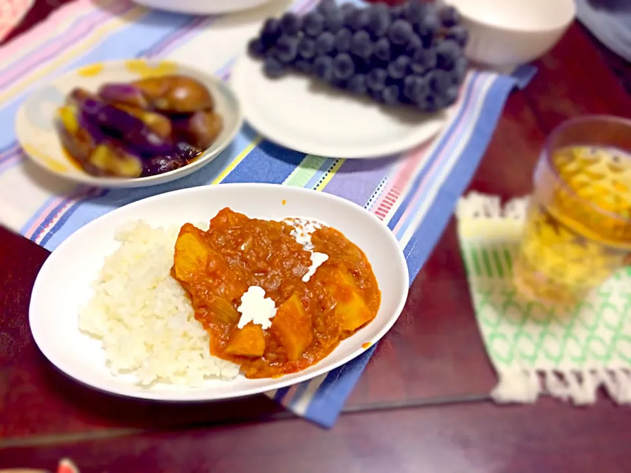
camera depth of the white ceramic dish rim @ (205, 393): 38.6 cm
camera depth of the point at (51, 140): 50.0 cm
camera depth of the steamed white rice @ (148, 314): 41.4 cm
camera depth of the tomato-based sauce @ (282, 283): 43.3 cm
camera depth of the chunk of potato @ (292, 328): 40.2 cm
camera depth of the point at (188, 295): 42.4 cm
